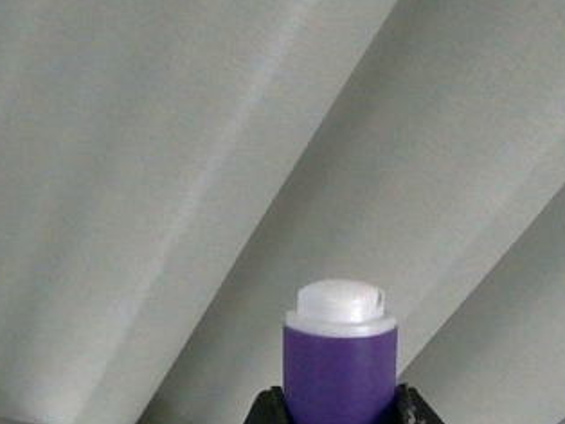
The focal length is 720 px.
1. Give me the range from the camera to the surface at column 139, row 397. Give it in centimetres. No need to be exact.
45 centimetres
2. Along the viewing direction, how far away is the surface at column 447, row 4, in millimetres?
364 millimetres
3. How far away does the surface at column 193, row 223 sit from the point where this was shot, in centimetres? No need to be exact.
36 centimetres
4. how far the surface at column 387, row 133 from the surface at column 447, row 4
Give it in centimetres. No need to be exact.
7 centimetres
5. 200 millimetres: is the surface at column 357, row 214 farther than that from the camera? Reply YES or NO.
YES
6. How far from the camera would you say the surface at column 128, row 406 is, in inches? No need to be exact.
18 inches
